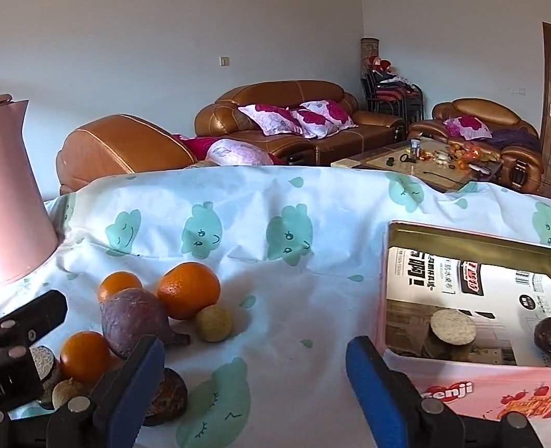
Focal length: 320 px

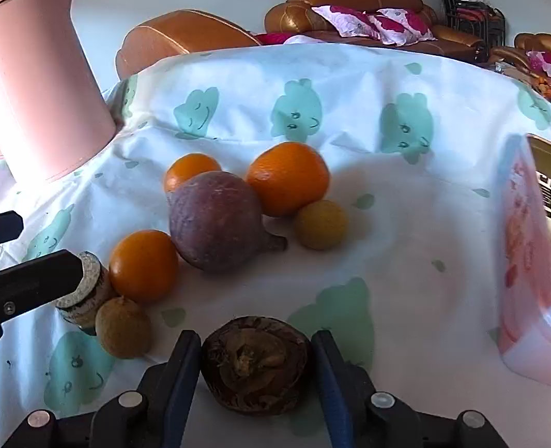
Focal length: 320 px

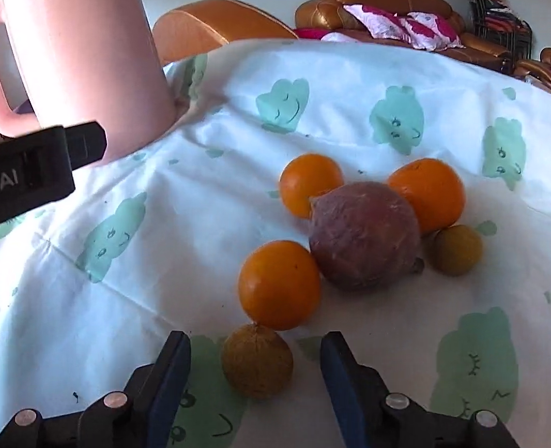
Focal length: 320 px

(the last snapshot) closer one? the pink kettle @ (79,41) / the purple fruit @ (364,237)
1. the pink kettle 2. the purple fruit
2

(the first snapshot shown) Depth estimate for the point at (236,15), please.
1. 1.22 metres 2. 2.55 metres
2

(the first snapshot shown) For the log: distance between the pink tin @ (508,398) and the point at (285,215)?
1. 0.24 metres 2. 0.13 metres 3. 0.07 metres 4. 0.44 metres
1

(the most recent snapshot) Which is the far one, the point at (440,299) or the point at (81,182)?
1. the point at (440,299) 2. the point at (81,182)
2

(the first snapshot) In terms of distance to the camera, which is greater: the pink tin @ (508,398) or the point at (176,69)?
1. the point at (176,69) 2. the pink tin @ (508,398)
1

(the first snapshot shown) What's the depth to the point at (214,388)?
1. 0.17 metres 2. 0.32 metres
1

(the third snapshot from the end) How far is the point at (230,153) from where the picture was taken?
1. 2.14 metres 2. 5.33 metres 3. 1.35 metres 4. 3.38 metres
3

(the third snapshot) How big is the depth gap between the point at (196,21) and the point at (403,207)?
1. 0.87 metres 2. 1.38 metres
1

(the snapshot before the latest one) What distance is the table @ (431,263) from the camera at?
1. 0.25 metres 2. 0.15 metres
2

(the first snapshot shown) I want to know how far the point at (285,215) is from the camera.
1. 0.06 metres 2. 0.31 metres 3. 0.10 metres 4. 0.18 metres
2

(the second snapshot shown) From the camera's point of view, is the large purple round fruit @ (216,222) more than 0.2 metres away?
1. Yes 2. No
2

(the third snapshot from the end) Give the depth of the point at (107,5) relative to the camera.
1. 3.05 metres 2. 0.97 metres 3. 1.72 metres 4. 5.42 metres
3

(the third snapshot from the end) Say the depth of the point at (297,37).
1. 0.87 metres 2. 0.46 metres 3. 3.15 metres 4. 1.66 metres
3

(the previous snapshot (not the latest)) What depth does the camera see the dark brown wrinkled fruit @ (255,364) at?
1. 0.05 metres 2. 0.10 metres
2

